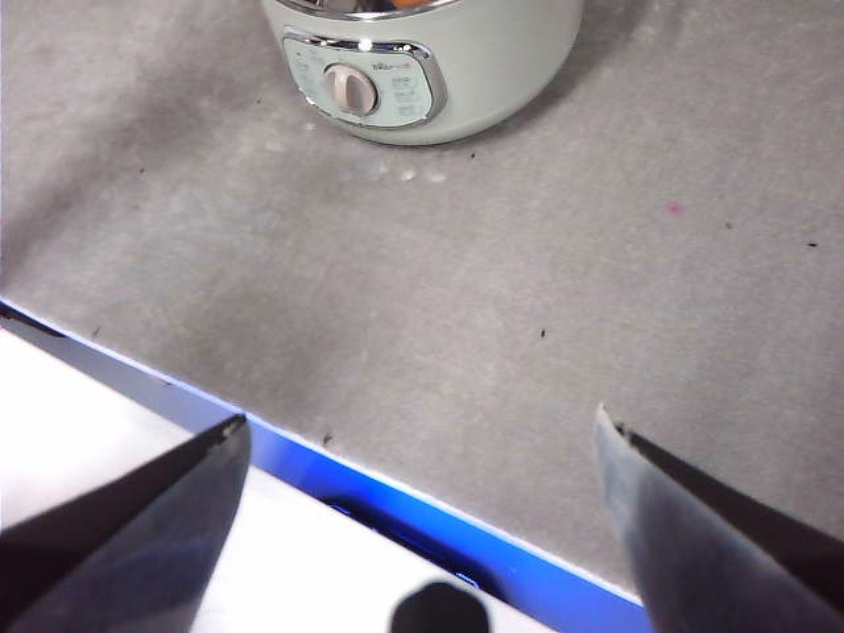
Relative to the gripper, how far over to the left or right is the knob at (352,91) (centimeters)? Positive means right.
=> -5.5
If I want the jaws centered on the knob at (352,91) vertically in the wrist view, how far up or down do I go (centimeters)? Count up as positive.
=> 6.7
